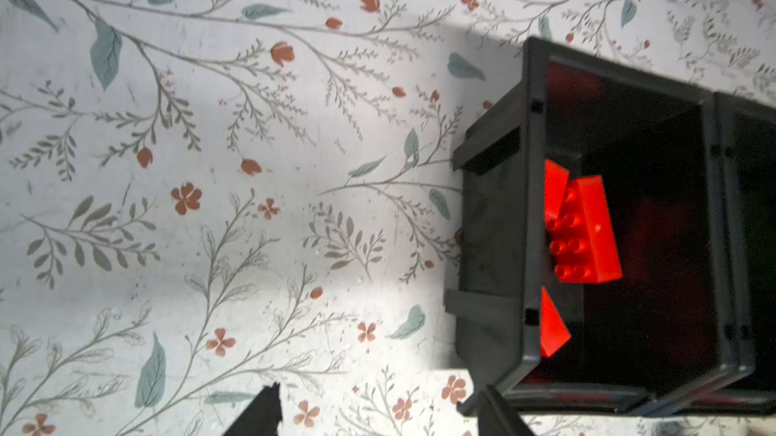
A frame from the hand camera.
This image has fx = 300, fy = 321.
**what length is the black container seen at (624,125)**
18.5 cm

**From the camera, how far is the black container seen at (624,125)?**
19.2 cm

